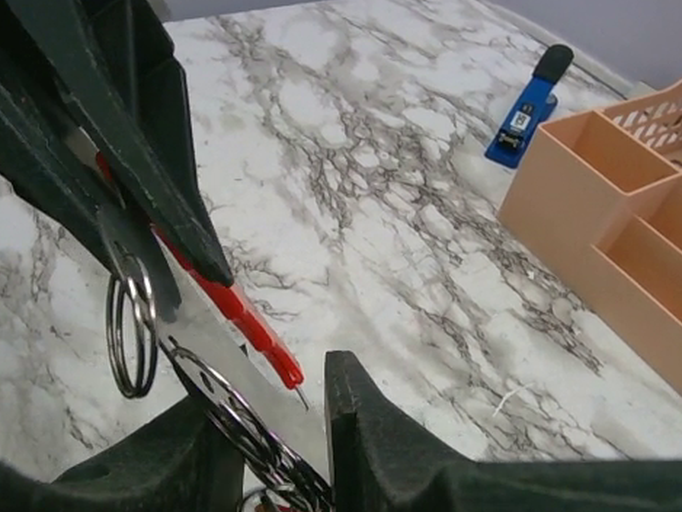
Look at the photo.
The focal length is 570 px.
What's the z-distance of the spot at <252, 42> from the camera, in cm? It's 62.8 cm away.
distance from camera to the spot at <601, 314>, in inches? Close to 16.5 in.
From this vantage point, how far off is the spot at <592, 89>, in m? The camera is 0.670 m from the spot at <592, 89>.
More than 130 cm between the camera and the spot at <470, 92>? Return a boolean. False
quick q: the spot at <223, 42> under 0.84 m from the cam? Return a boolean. True
